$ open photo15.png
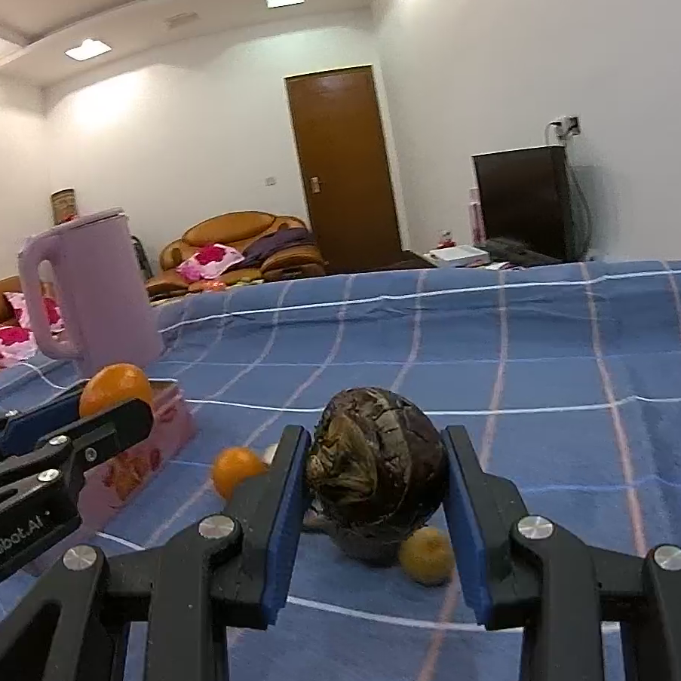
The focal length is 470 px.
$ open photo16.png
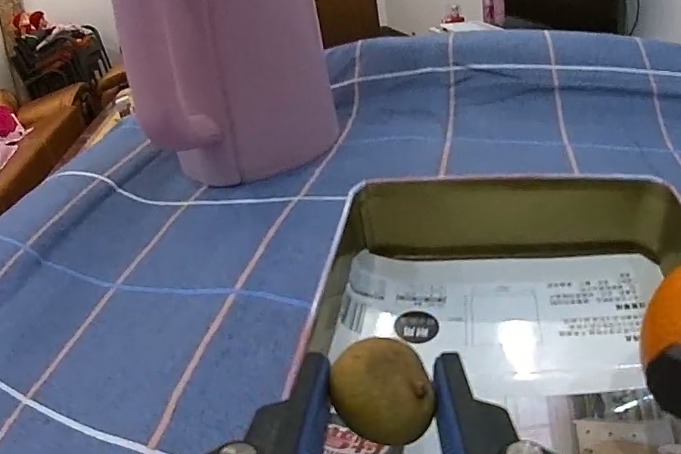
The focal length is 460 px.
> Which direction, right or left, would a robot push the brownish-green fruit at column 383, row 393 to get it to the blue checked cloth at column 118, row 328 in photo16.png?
Left
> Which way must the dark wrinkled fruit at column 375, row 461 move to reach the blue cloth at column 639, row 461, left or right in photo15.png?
Right
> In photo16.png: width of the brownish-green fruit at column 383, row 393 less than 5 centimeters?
Yes
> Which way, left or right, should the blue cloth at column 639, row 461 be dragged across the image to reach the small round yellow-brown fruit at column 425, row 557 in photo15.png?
Left
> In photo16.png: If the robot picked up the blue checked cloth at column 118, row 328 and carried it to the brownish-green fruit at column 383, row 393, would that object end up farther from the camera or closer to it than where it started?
Closer
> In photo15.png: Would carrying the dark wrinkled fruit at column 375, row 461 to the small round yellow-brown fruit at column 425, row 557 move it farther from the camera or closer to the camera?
Farther
